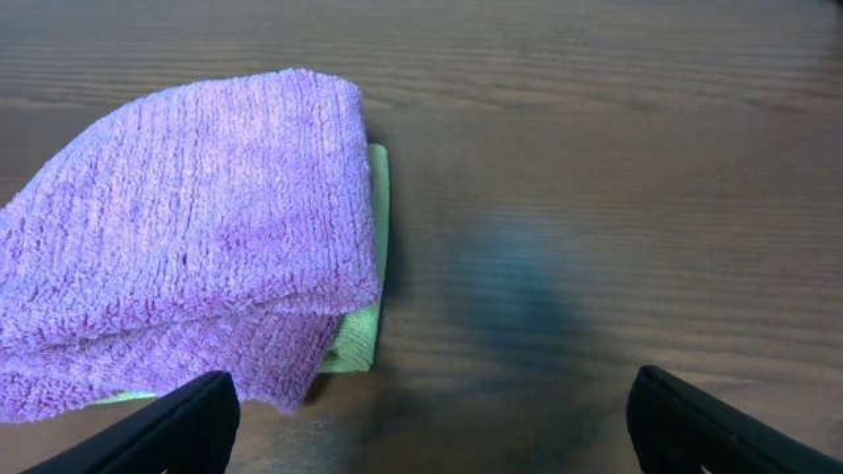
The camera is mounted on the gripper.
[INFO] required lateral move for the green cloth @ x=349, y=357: left
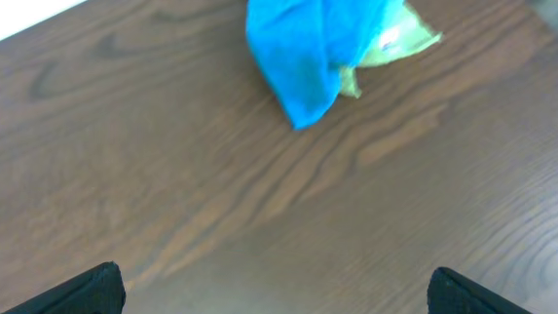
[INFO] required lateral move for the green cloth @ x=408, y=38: right
